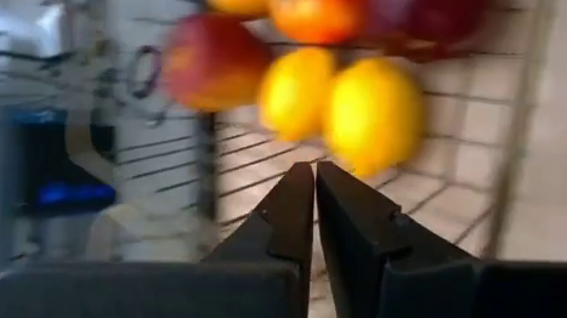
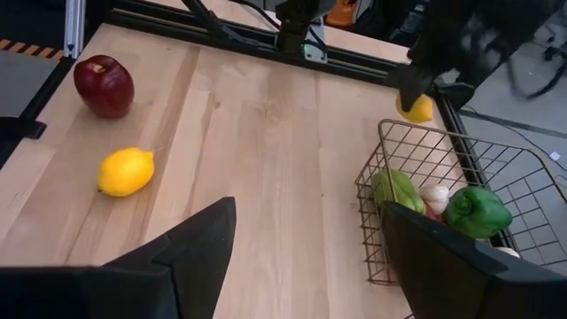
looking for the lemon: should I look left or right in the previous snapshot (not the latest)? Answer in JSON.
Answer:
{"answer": "right"}
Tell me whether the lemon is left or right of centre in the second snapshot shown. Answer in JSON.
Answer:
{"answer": "left"}
